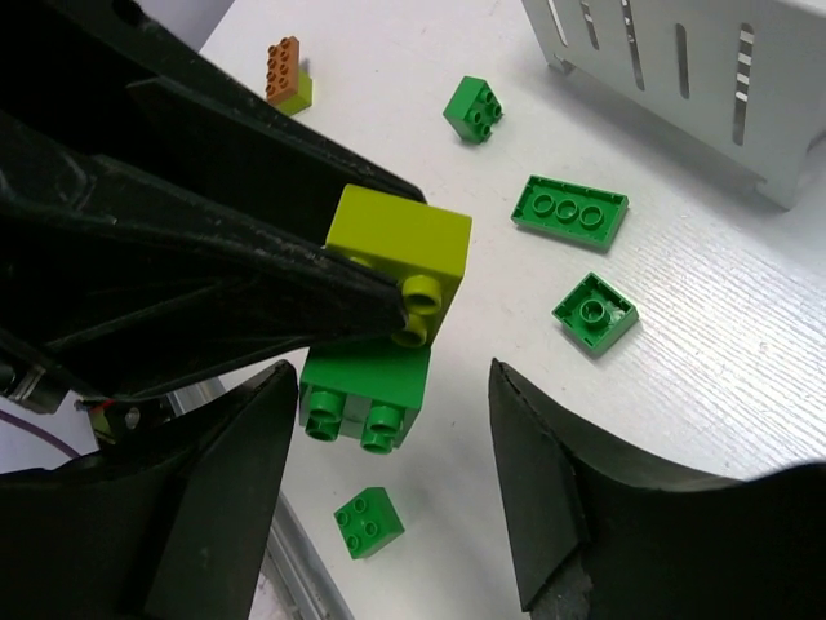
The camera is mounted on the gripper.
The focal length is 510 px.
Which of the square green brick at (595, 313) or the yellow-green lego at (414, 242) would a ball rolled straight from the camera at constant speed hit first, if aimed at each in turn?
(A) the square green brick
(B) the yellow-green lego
(B)
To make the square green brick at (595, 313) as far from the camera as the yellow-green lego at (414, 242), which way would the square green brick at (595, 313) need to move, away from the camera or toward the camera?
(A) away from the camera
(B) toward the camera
(B)
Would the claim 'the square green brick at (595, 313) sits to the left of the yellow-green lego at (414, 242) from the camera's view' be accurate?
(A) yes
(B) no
(B)
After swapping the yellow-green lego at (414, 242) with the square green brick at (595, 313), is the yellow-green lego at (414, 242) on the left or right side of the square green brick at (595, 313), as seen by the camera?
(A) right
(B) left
(A)
